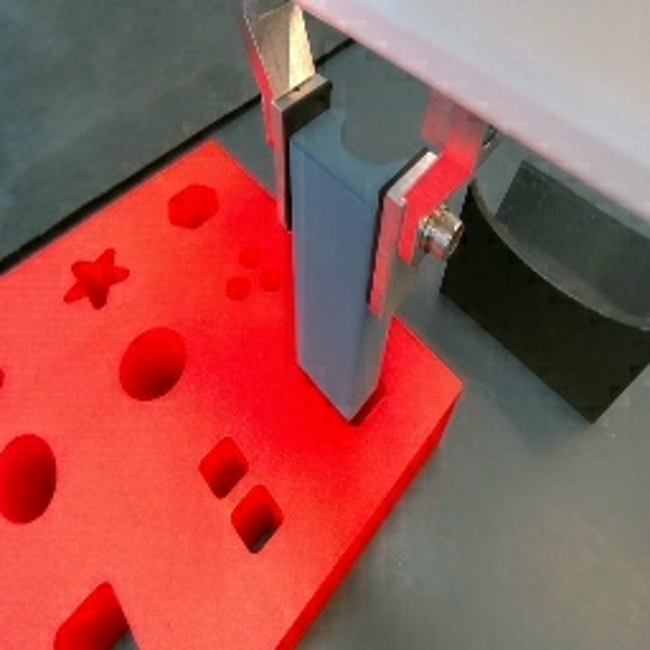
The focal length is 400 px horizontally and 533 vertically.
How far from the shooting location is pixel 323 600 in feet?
0.630

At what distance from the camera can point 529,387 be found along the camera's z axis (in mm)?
263

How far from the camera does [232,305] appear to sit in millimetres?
231

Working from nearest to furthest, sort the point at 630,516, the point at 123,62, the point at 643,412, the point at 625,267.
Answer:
the point at 630,516
the point at 643,412
the point at 625,267
the point at 123,62

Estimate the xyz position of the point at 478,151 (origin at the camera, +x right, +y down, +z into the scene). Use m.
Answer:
(0.038, -0.031, 0.093)

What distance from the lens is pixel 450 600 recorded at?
206 millimetres

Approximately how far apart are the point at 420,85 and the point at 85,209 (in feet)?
1.137

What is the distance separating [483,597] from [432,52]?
0.207m

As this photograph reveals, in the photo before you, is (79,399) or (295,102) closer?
(295,102)

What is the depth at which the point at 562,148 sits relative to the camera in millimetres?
65

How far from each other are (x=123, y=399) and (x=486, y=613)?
0.671 feet

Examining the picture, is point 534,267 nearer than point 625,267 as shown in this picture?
Yes

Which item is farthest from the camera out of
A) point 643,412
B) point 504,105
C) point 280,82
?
point 643,412

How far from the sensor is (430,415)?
20.0 centimetres

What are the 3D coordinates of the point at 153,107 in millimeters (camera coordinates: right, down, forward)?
(-149, -151, 360)

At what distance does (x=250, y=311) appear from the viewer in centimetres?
23.0

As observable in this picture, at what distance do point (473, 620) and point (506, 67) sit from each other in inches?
8.05

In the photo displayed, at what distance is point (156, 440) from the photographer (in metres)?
0.194

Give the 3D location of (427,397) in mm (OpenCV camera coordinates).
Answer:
(57, 27, 204)

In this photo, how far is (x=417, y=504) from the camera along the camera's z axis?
9.00 inches

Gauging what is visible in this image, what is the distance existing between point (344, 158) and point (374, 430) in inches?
4.24

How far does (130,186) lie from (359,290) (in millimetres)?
296
